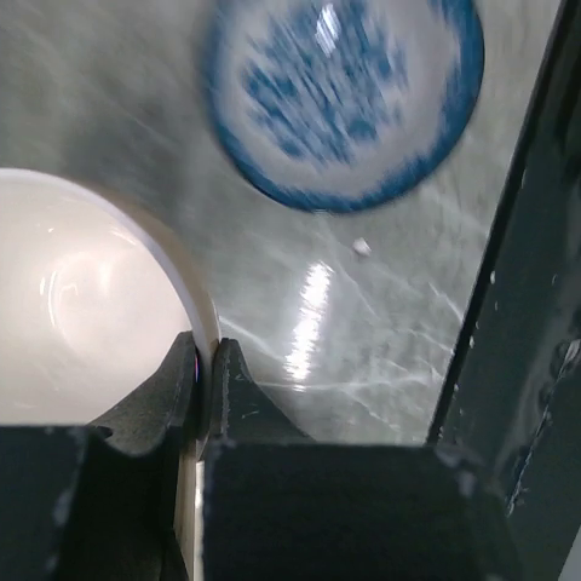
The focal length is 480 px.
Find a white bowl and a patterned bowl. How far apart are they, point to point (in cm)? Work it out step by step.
White bowl: pixel (33, 295), depth: about 17.9 cm
Patterned bowl: pixel (343, 99), depth: about 24.2 cm
Offset in the image plane: about 16.6 cm
Depth offset = 24.2 - 17.9 = 6.3 cm
Straight-line distance = sqrt(offset in the image plane^2 + depth offset^2) = sqrt(16.6^2 + 6.3^2) = 17.8 cm
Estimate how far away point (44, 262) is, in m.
0.17
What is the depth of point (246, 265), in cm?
27.5
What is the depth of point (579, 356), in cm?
29.1
